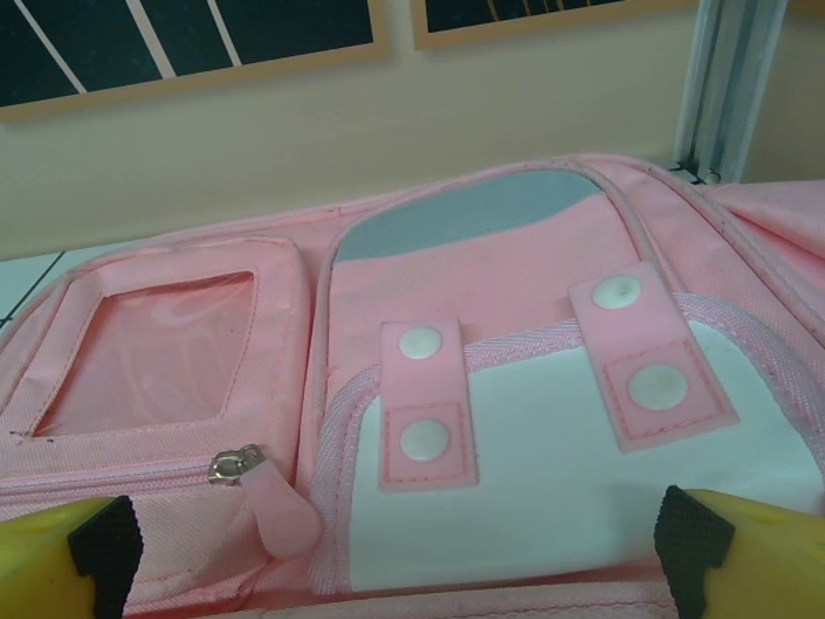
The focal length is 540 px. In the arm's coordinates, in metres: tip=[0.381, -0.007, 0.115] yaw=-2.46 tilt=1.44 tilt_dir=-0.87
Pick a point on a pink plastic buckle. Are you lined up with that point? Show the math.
Pink plastic buckle: at (662, 392)
Where the gripper would land if it went straight down: (419, 615)
Gap right in the image ≈ 0.062 m
Gap up in the image ≈ 0.038 m
Image right, in the arm's axes = (cos(yaw), sin(yaw)) = (cos(-2.46), sin(-2.46)) = (-0.777, -0.630)
Image up, in the arm's axes = (-sin(yaw), cos(yaw)) = (0.630, -0.777)
Move = gap right * image right + gap up * image up = 0.062 * (-0.777, -0.630) + 0.038 * (0.630, -0.777) = (-0.024, -0.069) m
Target = tip + move = (0.381, -0.007) + (-0.024, -0.069) = (0.357, -0.076) m
Distance to move = sqrt((-0.024)^2 + (-0.069)^2) = 0.073 m
Lined up (within 0.02 m)? 0.073 >= 0.02, so no
